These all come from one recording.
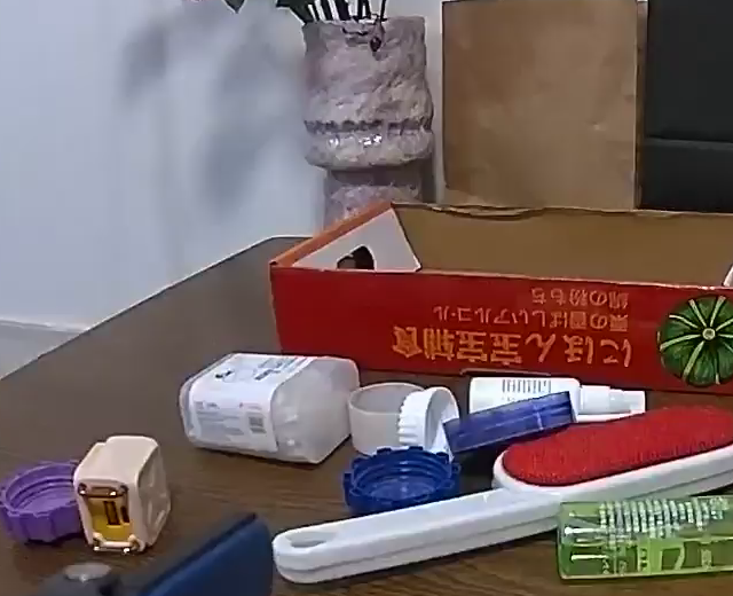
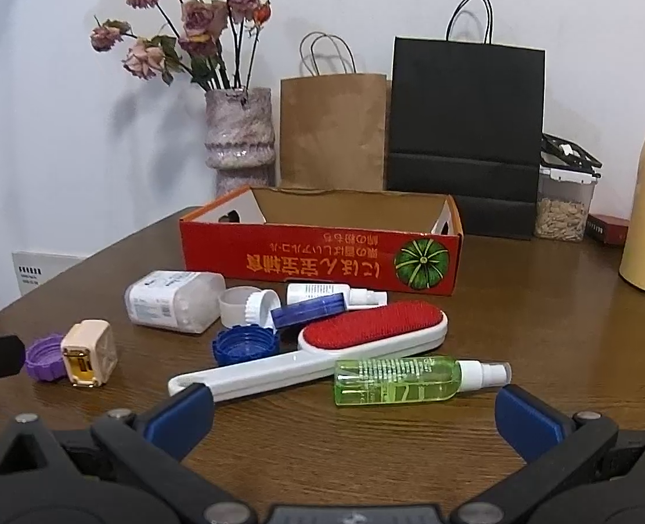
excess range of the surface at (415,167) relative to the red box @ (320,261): 20.8 cm.
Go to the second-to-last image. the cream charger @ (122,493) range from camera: 36.4 cm.
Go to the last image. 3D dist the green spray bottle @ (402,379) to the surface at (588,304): 29.8 cm.
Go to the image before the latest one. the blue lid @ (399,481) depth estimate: 39.3 cm.
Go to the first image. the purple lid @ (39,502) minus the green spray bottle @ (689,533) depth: 8.0 cm.
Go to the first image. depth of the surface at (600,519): 31.9 cm.
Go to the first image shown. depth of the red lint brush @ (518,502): 35.0 cm.
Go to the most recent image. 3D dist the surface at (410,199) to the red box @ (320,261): 24.2 cm.
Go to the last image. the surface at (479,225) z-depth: 68.2 cm.
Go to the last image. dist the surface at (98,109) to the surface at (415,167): 78.1 cm.
